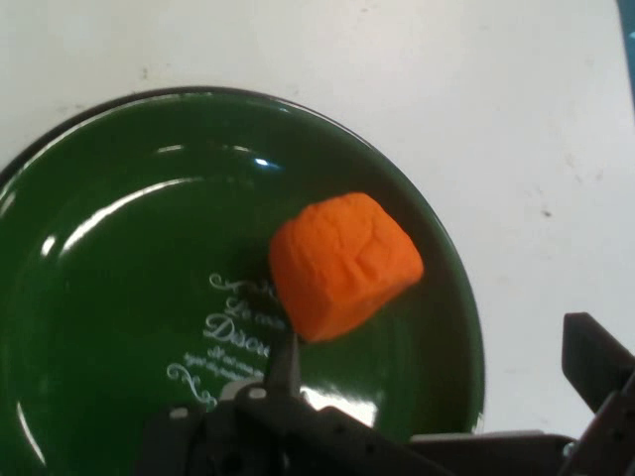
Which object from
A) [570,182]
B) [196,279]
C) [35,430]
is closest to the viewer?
[35,430]

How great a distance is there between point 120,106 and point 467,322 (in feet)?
0.625

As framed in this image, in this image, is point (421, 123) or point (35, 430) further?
point (421, 123)

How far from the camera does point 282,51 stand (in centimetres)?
34.8

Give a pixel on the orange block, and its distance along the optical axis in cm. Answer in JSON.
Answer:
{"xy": [344, 262], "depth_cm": 25.7}

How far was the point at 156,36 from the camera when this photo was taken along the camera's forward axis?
0.318 m

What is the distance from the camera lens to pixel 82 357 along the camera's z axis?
0.247 m

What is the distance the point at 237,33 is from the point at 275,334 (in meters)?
0.173

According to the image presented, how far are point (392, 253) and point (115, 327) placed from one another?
0.123 metres

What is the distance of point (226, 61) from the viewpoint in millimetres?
330

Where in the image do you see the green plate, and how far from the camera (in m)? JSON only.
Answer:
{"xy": [110, 298], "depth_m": 0.259}

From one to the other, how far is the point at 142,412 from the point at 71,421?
1.05 inches

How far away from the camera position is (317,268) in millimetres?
256

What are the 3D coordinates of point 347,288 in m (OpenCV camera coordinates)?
(0.013, 0.022, 0.254)

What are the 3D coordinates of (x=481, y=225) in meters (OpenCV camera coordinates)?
(0.098, -0.007, 0.359)

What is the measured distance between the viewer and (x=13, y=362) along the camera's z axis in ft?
0.766

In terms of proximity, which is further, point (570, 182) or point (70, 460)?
point (570, 182)

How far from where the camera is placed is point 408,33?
1.292ft

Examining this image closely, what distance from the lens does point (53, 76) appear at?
28.6 centimetres
